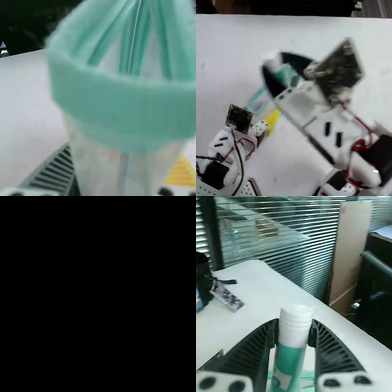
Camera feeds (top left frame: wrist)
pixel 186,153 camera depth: 221 millimeters
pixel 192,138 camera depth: 203 millimeters
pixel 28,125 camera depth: 287 millimeters
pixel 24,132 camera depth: 278 millimeters
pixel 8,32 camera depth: 563 millimeters
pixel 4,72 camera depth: 386 millimeters
